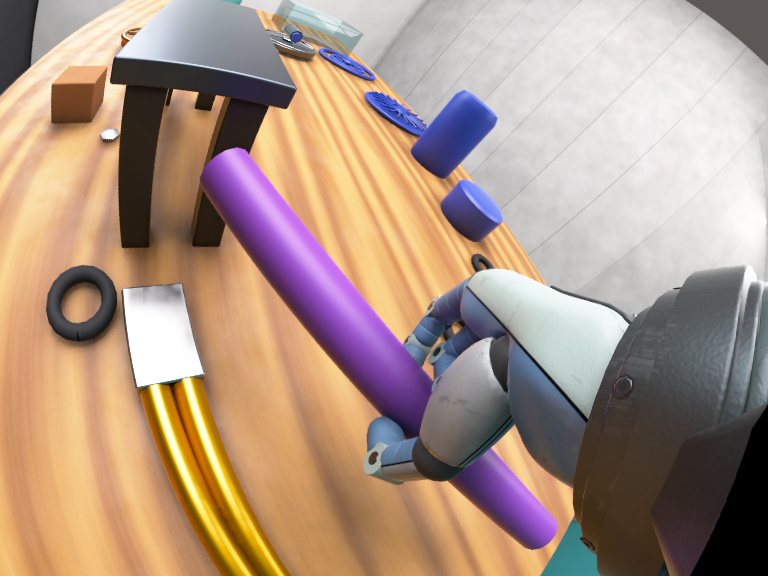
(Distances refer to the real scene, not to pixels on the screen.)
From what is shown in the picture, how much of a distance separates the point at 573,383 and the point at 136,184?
0.224 metres

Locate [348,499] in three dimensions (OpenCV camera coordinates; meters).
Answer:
(-0.024, 0.141, 0.170)

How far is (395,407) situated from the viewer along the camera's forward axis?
118 mm

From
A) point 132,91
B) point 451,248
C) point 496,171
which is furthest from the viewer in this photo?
point 496,171

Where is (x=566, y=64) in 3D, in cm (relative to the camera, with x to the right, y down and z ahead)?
(99.4, -121.8, 114.6)

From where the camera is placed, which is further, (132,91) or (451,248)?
(451,248)

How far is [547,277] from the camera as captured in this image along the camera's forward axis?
1.406m

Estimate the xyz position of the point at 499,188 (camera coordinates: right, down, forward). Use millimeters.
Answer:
(646, -556, 1571)

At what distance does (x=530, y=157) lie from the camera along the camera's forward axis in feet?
4.628

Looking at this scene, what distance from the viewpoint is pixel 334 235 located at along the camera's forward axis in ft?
1.031

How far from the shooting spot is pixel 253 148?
32.0 cm

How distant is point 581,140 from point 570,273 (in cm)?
68.2

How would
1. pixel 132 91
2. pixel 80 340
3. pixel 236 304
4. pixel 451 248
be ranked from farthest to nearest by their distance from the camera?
pixel 451 248
pixel 236 304
pixel 80 340
pixel 132 91

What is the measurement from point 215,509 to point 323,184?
344mm

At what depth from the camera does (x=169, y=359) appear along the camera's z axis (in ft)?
0.459

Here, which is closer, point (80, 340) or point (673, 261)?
point (80, 340)

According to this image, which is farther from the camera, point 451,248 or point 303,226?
point 451,248

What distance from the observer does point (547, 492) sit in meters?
0.271

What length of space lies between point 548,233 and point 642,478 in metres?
1.610

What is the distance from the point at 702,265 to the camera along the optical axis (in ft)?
2.650

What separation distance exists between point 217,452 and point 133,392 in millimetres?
65

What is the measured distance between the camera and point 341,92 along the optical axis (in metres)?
0.624

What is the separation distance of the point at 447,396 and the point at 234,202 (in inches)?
4.27
